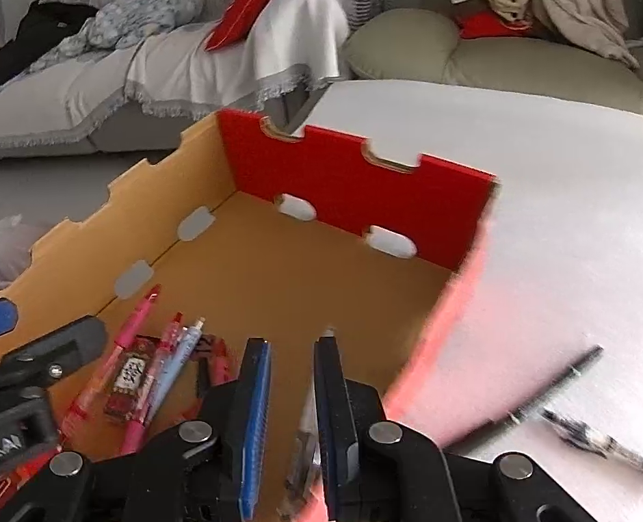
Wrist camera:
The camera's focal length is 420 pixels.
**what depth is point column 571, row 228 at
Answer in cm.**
32.1 cm

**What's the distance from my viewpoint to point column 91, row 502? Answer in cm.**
6.1 cm

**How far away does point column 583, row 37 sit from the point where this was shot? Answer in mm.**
812 mm

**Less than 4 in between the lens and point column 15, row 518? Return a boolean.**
true

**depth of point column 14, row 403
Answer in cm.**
8.9 cm

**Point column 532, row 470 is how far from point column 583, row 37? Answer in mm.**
1152 mm

